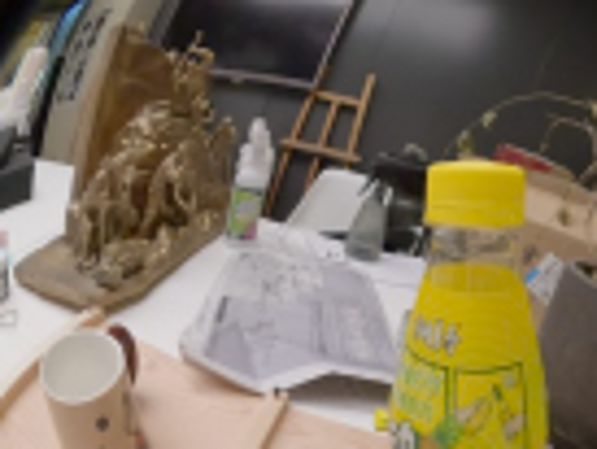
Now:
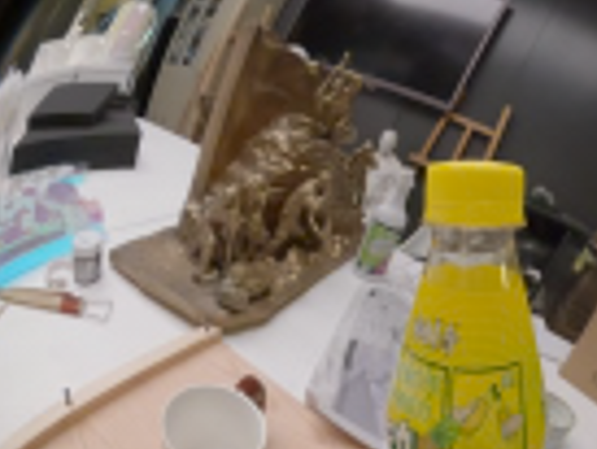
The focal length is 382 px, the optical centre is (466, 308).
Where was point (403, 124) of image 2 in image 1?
[271, 110]
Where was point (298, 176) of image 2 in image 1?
[160, 154]
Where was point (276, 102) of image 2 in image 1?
[139, 93]
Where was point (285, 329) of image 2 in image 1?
[161, 300]
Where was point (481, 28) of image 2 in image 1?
[341, 4]
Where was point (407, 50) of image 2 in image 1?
[270, 38]
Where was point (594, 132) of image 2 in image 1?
[460, 86]
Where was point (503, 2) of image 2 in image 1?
out of view
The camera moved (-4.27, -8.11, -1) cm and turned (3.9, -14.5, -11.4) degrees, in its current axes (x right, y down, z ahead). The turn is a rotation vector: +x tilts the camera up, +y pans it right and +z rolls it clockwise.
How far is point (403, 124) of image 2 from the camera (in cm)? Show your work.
Match in image 1: (271, 110)
Lens distortion: too large to triangulate
Estimated depth ≈ 228.5 cm
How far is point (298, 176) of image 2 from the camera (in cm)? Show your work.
Match in image 1: (160, 154)
Lens distortion: too large to triangulate
Estimated depth ≈ 54.3 cm
